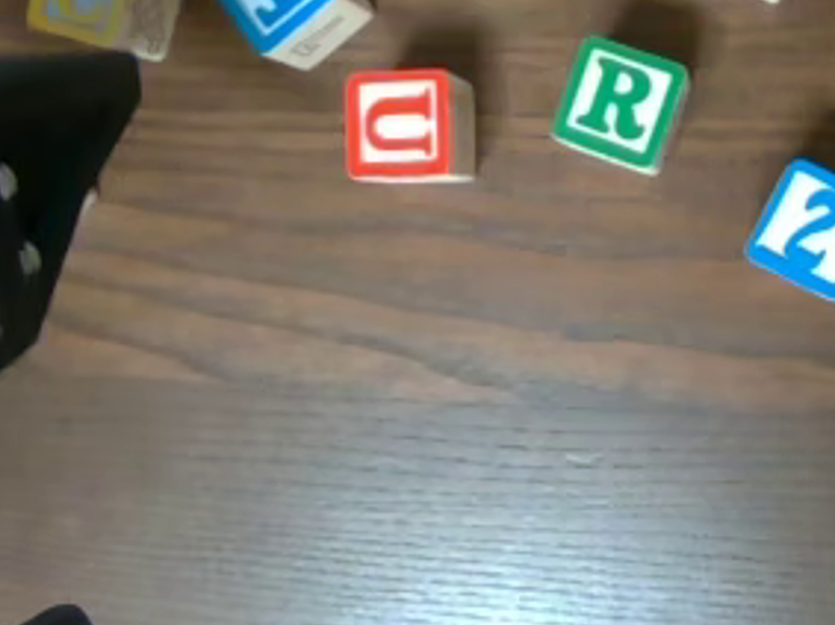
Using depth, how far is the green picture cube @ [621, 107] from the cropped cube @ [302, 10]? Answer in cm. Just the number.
9.6
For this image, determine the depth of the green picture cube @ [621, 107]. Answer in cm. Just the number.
26.0
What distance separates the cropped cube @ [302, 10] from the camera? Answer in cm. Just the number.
27.3
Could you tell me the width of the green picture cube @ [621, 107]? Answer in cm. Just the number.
3.1
